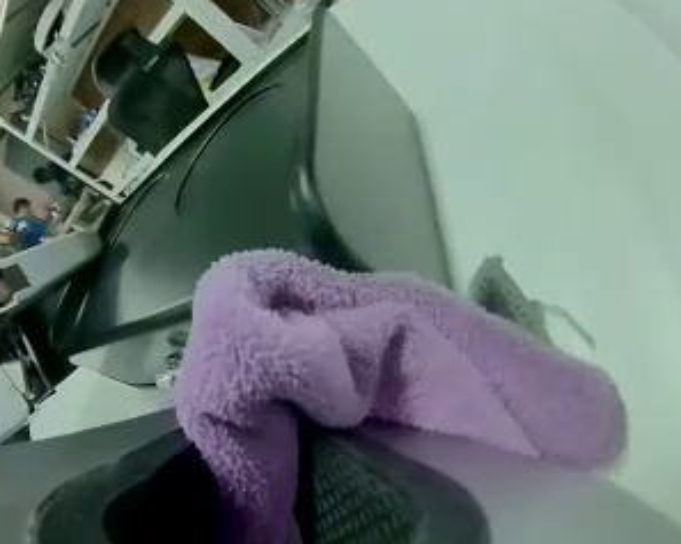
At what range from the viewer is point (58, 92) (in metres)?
1.770

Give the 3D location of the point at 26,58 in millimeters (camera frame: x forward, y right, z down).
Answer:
(1664, -2370, -1622)

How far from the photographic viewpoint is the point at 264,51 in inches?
52.36

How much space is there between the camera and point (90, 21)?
1430 mm

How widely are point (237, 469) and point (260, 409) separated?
17 millimetres

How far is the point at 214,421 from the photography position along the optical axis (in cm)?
7.3

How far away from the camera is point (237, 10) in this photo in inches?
64.50

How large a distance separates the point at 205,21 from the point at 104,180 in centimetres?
194.4

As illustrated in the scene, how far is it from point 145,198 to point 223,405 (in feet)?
0.630

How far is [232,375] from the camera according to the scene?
0.073 m

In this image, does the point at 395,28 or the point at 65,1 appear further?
the point at 65,1

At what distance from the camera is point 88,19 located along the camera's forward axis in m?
1.328

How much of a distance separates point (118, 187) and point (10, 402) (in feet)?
9.650

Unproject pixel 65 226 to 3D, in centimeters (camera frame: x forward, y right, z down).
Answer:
(329.8, -326.5, -48.3)

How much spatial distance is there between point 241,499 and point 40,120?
2.931m

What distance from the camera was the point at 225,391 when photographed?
7.3 centimetres

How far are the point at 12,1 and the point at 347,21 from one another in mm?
2162

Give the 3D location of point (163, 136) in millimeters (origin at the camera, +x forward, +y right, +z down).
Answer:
(1151, -672, -520)

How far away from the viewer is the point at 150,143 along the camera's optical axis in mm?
1112
